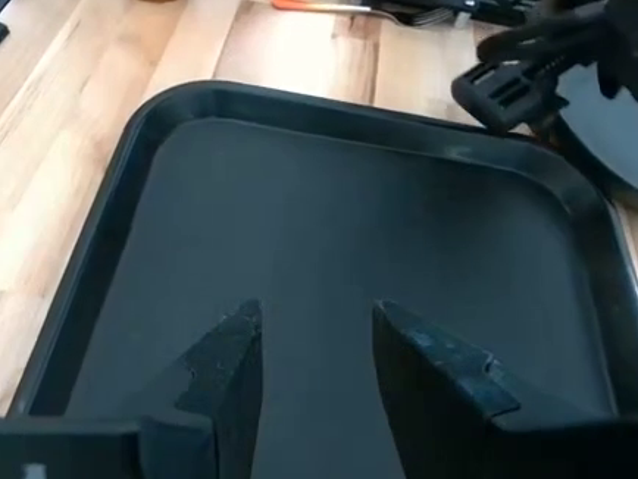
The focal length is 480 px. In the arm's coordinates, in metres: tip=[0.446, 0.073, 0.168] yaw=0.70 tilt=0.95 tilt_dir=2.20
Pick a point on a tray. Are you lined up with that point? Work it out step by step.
Tray: at (313, 204)
Where the gripper would land if it went straight down: (264, 449)
Error right in the picture ≈ 0.030 m
Error up in the picture ≈ 0.162 m
Picture right, in the arm's axes = (cos(yaw), sin(yaw)) = (cos(0.70), sin(0.70)) = (0.765, 0.644)
Picture up, in the arm's axes = (-sin(yaw), cos(yaw)) = (-0.644, 0.765)
Move = error right × picture right + error up × picture up = 0.030 × (0.765, 0.644) + 0.162 × (-0.644, 0.765) = (-0.081, 0.143) m
Target = tip + move = (0.446, 0.073) + (-0.081, 0.143) = (0.365, 0.216) m
Length of the move = √((-0.081)² + 0.143²) = 0.164 m
Lined up (within 0.02 m)? 0.164 ≥ 0.02, so no
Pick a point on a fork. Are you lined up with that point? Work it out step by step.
Fork: at (284, 3)
Where the gripper would land if it went straight down: (264, 449)
Error right in the picture ≈ 0.009 m
Error up in the picture ≈ 0.402 m
Picture right, in the arm's axes = (cos(yaw), sin(yaw)) = (cos(0.70), sin(0.70)) = (0.765, 0.644)
Picture up, in the arm's axes = (-sin(yaw), cos(yaw)) = (-0.644, 0.765)
Move = error right × picture right + error up × picture up = 0.009 × (0.765, 0.644) + 0.402 × (-0.644, 0.765) = (-0.252, 0.313) m
Target = tip + move = (0.446, 0.073) + (-0.252, 0.313) = (0.194, 0.386) m
Length of the move = √((-0.252)² + 0.313²) = 0.402 m
Lined up (within 0.02 m)? 0.402 ≥ 0.02, so no
